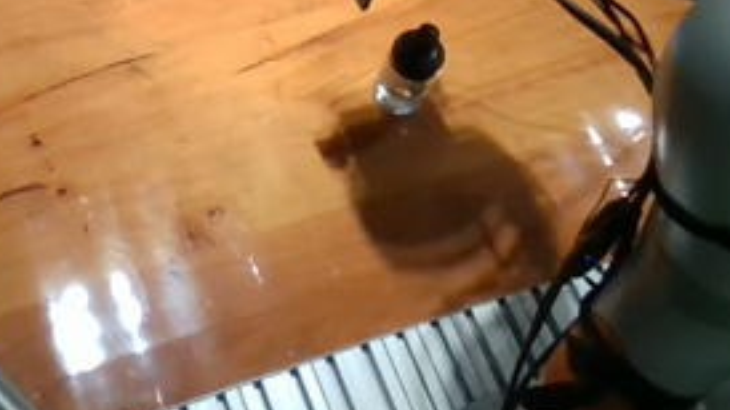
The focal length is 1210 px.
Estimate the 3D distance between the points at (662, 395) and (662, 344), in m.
0.04
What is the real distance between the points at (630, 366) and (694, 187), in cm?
19.4
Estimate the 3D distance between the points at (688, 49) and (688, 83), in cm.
2.1
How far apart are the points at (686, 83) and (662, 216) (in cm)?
16.2
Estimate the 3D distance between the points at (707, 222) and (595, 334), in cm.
17.5
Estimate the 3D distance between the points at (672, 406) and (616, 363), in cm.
4.9
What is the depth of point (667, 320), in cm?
88.2
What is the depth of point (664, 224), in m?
0.86
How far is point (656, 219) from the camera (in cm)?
87.4
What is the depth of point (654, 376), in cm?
89.9
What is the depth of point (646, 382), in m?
0.90
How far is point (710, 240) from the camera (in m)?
0.81
